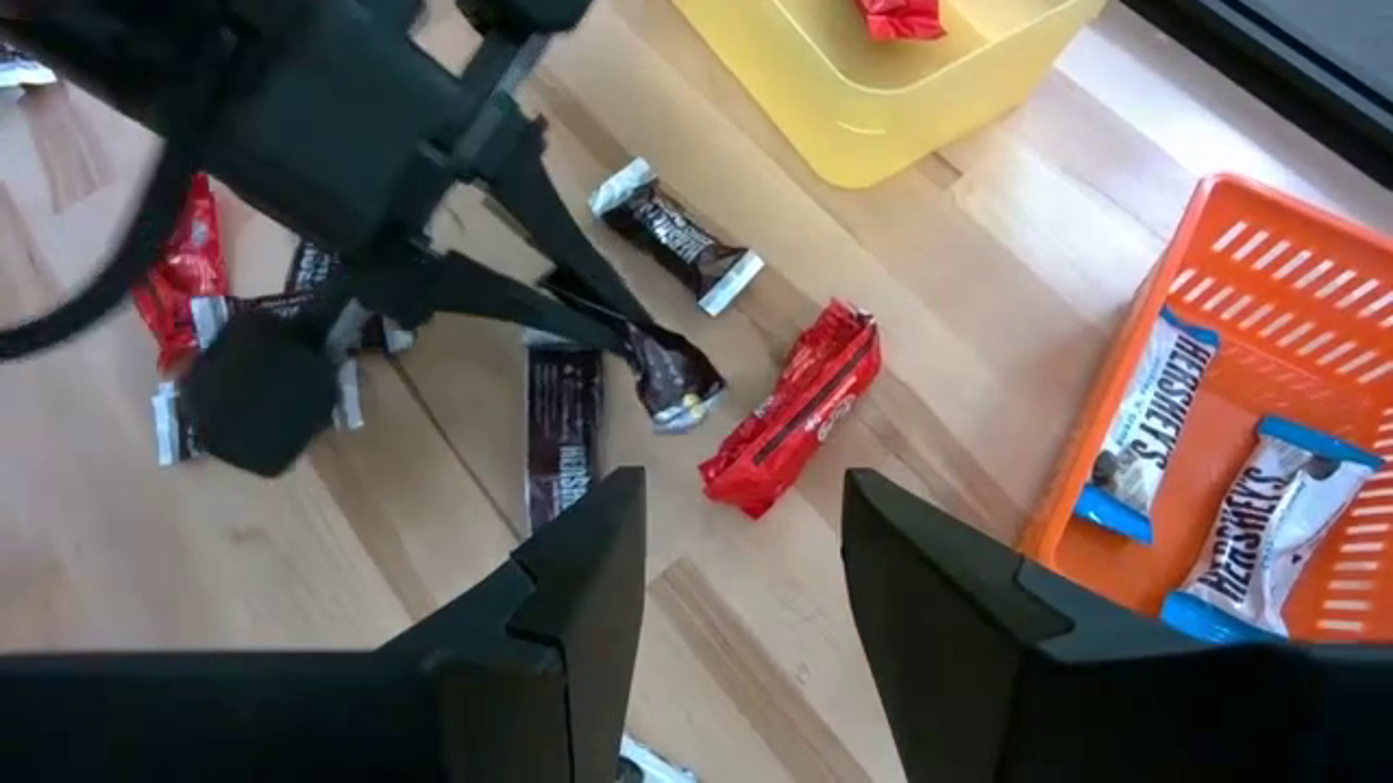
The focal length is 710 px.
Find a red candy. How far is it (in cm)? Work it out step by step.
Pixel: (752, 470)
Edges: (726, 501), (869, 317)
Size in pixels = sqrt((869 - 726)^2 + (501 - 317)^2) = 233 px
Real size: about 8.1 cm
Depth = focal length * real size / size in pixels = 710 * 8.1 / 233 = 24.7 cm
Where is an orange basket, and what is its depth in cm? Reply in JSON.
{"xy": [1274, 272], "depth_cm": 24.0}
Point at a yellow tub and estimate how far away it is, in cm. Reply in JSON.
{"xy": [873, 101], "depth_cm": 23.3}
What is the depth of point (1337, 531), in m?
0.23
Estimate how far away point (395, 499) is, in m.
0.26
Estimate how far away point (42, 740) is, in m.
0.03
